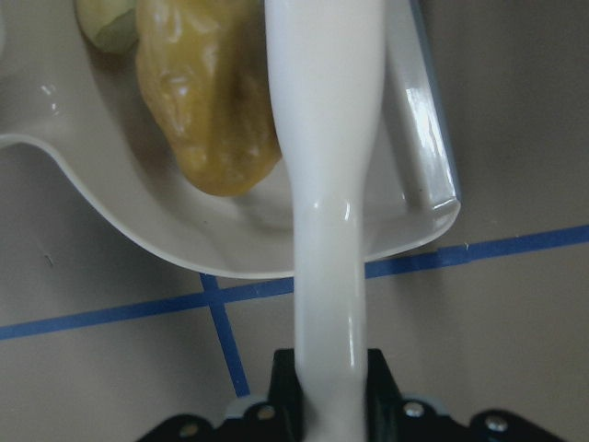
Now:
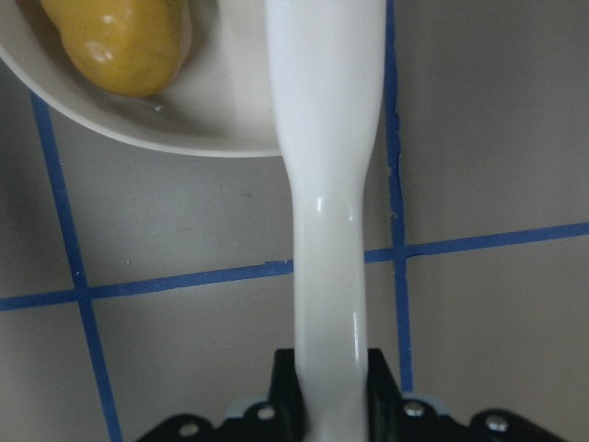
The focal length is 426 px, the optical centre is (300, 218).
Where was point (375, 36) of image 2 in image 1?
moved
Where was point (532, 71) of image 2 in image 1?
out of view
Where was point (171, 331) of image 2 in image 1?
hidden
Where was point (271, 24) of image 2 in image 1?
moved
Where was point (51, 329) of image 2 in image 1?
[181, 337]
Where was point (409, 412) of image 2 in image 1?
on the gripper
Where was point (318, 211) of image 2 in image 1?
moved
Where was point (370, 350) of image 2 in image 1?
on the gripper
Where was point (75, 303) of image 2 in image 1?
[204, 308]
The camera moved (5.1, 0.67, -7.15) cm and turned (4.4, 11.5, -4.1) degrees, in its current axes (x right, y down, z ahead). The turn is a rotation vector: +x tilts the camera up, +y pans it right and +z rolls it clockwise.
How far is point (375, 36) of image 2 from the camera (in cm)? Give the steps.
Match in image 1: it moved, so can't triangulate
Depth by eye: about 13.2 cm
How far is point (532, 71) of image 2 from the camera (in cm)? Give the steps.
Match in image 1: out of view, so can't triangulate
Depth by eye: about 30.1 cm
